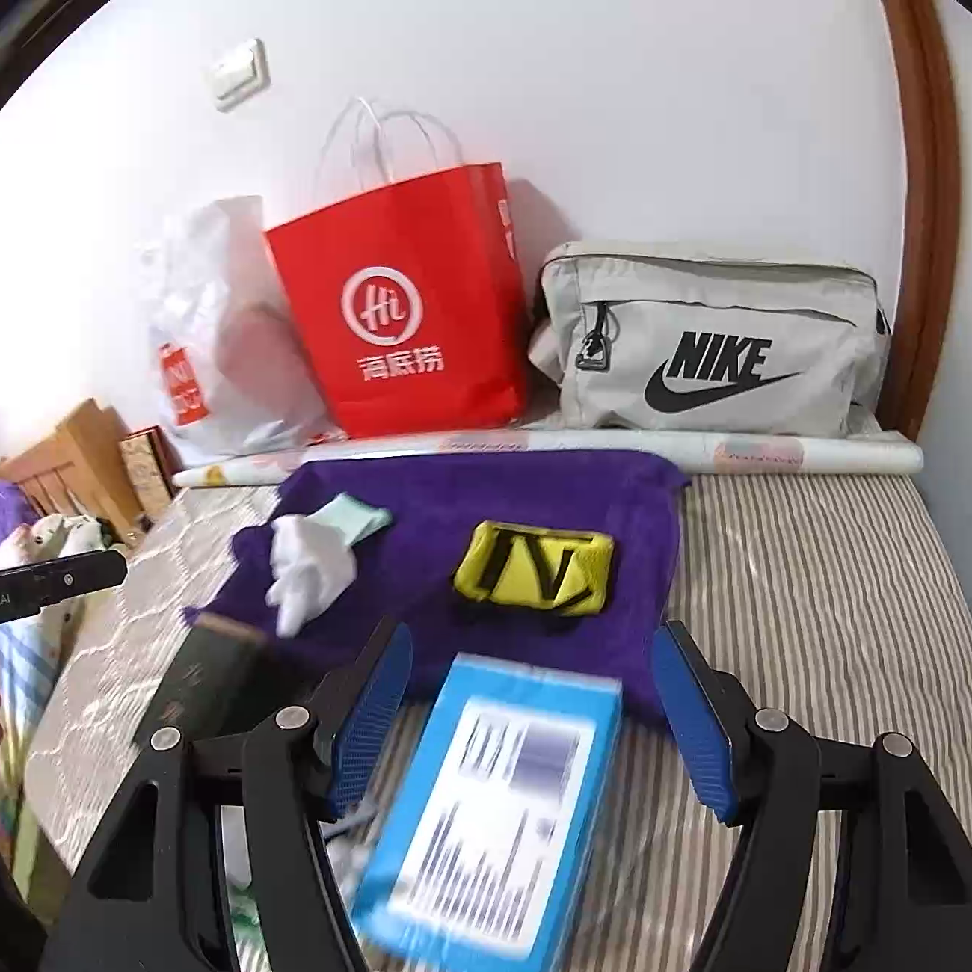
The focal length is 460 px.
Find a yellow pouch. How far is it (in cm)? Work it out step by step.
Pixel: (537, 568)
Opposite edges: (464, 558), (608, 577)
Size in the image = √((608 − 464)² + (577 − 558)²) = 145 px
Actual size ≈ 9.8 cm
Depth = focal length × actual size / size in the image = 460 × 9.8 / 145 = 31.1 cm
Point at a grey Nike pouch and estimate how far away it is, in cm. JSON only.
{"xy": [653, 336], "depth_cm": 36.7}
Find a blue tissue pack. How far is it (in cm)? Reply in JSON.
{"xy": [475, 875], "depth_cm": 14.5}
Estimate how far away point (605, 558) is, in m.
0.310
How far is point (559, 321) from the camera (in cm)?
41.0
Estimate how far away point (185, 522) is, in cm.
46.7
